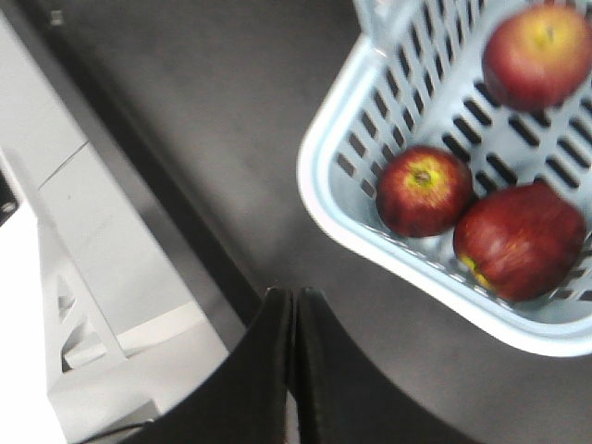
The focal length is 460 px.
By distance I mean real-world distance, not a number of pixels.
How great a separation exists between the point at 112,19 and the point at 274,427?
24.52 inches

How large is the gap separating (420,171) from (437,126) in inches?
3.68

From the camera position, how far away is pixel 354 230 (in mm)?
276

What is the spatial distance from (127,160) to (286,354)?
1.272 feet

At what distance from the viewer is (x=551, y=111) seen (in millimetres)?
387

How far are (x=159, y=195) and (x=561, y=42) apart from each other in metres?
0.349

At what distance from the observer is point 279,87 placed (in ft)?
1.591

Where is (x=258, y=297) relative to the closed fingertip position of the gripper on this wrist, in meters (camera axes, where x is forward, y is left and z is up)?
(0.312, 0.036, -0.056)

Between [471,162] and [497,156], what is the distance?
21mm

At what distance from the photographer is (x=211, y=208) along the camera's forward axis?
18.59 inches

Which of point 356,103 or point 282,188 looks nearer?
point 356,103

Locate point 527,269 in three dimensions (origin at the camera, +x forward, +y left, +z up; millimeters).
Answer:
(310, -155, -42)

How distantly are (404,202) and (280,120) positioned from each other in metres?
0.196

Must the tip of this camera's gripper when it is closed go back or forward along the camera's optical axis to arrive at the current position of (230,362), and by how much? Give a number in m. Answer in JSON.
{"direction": "back", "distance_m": 0.040}

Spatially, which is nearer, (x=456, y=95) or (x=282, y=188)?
(x=456, y=95)

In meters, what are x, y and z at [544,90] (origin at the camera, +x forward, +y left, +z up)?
(0.335, -0.180, 0.085)

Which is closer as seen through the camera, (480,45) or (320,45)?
(480,45)

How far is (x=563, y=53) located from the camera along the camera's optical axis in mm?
326

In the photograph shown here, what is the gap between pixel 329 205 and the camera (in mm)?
286

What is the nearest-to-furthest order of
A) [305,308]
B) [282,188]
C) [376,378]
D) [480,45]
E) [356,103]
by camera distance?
1. [376,378]
2. [305,308]
3. [356,103]
4. [480,45]
5. [282,188]

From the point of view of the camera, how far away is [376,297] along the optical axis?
0.408 meters

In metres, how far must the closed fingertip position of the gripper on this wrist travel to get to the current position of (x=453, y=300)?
0.155

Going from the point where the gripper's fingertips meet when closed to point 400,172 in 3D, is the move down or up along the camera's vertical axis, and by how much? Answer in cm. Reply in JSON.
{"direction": "up", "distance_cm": 5.5}

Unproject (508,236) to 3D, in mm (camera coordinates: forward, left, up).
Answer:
(313, -144, -20)

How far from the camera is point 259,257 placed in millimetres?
449

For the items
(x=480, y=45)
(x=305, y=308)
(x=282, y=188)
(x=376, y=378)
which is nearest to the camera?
(x=376, y=378)

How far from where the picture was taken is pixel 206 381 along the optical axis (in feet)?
0.244
